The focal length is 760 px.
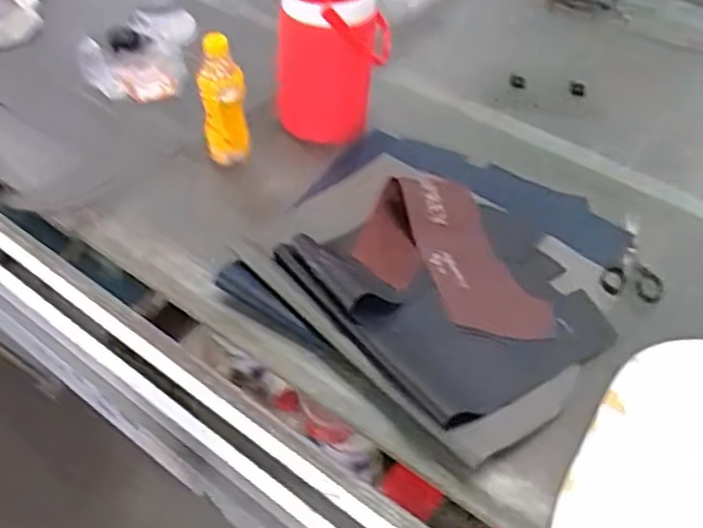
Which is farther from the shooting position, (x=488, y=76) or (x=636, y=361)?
(x=488, y=76)

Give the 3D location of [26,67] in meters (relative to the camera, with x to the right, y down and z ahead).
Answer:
(-0.503, -0.304, 1.148)

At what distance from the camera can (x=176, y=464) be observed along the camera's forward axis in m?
0.747

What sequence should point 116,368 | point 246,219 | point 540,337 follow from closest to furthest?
point 116,368 → point 540,337 → point 246,219

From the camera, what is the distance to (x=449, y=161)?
3.544 ft

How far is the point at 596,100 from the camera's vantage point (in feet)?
4.094

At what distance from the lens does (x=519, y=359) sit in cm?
84.4

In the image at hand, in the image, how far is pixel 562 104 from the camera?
1.236 metres

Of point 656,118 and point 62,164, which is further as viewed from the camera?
point 656,118

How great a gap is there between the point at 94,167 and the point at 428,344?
1.719 feet

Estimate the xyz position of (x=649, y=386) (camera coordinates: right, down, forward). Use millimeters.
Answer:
(313, 128, 812)

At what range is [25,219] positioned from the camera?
0.928 m

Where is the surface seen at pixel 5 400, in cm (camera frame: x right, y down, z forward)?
(-72.4, 28.6, 156.0)

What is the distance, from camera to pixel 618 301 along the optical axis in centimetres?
90.7

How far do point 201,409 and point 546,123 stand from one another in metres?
0.670

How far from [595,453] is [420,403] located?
179 mm

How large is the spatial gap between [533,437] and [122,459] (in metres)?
1.021

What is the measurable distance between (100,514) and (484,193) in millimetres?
985

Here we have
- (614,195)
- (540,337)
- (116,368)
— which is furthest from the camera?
(614,195)

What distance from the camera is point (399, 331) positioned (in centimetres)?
86.0

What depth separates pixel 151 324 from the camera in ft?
2.724

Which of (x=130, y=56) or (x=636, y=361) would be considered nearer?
(x=636, y=361)

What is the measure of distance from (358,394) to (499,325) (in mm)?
190
